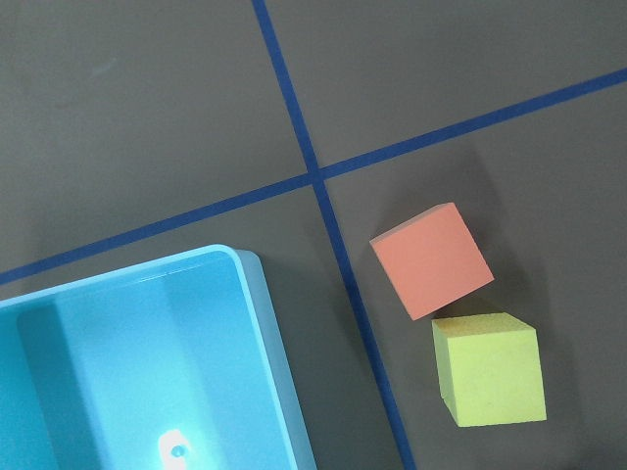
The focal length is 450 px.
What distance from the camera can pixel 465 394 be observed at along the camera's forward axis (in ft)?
1.034

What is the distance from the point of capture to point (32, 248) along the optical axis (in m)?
0.392

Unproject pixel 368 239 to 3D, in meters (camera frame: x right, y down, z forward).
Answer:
(0.045, 0.002, 0.372)

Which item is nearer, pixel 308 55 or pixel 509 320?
pixel 509 320

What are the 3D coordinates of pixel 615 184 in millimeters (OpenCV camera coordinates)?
(238, -41, 357)

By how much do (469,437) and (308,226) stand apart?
21.8cm

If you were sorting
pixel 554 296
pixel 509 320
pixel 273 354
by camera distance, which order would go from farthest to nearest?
pixel 554 296, pixel 509 320, pixel 273 354

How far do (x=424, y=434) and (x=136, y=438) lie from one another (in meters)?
0.244

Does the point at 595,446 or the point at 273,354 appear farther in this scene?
the point at 595,446

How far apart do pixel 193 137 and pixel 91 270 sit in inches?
5.68

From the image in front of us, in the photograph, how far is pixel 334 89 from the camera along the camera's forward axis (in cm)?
36.9

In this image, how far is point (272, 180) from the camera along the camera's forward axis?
375 mm

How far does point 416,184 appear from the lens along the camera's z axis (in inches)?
14.47

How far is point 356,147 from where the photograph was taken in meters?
0.370

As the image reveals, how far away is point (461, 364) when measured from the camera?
314 millimetres

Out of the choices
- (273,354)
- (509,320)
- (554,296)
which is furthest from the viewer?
(554,296)

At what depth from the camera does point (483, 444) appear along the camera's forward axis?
37.3 cm

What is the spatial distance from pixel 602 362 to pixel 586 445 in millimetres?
69

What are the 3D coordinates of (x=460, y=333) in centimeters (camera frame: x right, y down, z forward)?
(10.4, 6.8, 32.2)

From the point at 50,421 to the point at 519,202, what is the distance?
1.439 feet

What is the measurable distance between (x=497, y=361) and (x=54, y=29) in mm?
439

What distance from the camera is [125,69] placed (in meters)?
0.380
